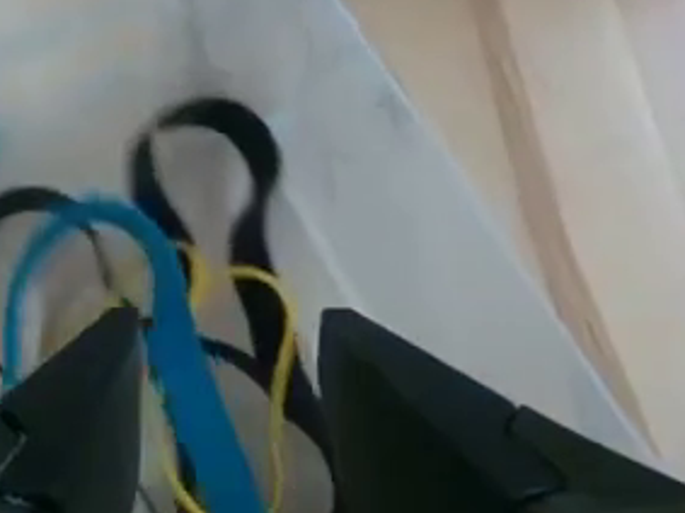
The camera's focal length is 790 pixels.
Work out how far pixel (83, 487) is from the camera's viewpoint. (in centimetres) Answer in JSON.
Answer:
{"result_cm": 6.1}
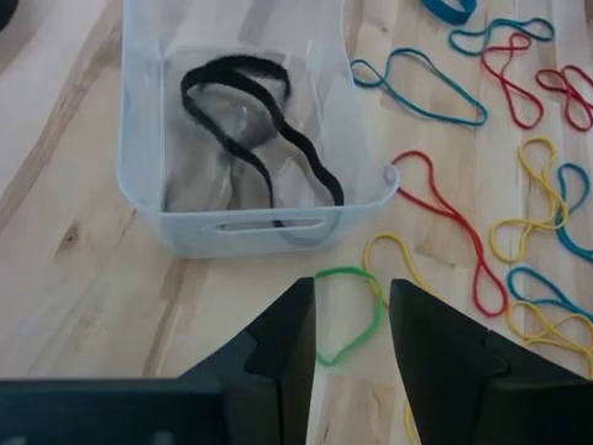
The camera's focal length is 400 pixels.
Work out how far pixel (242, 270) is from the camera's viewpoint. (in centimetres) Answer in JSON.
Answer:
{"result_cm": 25.5}
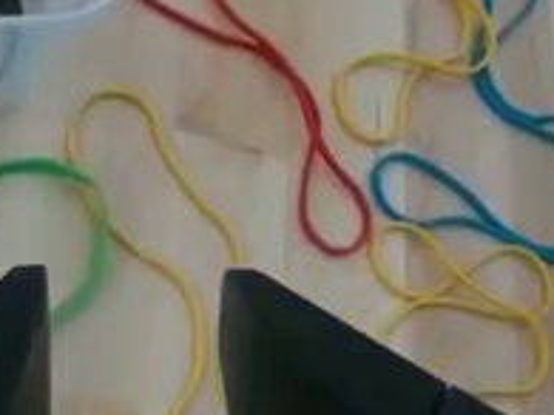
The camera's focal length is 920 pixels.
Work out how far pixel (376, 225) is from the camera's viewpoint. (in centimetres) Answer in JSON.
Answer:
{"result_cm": 33.4}
